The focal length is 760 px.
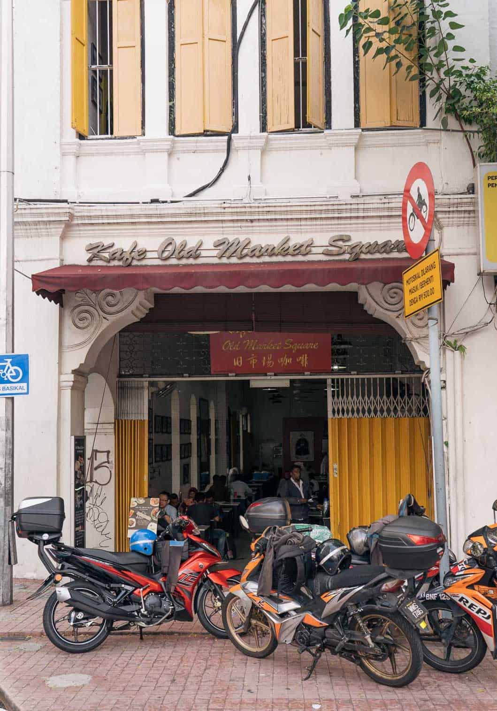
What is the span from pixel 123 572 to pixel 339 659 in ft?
6.80

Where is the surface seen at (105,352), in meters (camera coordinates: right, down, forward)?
(-2.13, -0.05, 11.28)

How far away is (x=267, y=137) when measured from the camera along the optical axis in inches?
382

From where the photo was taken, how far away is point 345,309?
35.5ft

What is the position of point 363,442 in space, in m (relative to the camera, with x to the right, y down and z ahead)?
(1.65, 1.25, 10.93)

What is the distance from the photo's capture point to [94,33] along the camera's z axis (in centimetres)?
1059

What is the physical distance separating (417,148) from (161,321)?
14.2 ft

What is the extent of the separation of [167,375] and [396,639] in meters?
6.45

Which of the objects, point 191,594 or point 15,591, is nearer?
point 191,594

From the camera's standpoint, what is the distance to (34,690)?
5.83 metres

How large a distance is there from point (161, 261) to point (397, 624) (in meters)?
5.58

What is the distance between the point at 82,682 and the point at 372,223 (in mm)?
6170

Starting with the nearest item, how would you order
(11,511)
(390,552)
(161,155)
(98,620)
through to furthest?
(390,552)
(98,620)
(11,511)
(161,155)

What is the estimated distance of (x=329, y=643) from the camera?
5.98m

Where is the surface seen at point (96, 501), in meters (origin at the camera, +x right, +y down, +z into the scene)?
(-2.27, 2.19, 11.38)

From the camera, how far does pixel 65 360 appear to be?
967cm

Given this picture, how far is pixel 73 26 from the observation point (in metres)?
9.86

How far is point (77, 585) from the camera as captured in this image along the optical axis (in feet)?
22.3

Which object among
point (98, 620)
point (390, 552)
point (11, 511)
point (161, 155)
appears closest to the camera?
point (390, 552)

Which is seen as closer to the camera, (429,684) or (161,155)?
(429,684)

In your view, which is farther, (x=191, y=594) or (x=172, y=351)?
(x=172, y=351)

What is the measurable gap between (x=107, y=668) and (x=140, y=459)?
5293 mm

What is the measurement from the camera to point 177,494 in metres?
12.6
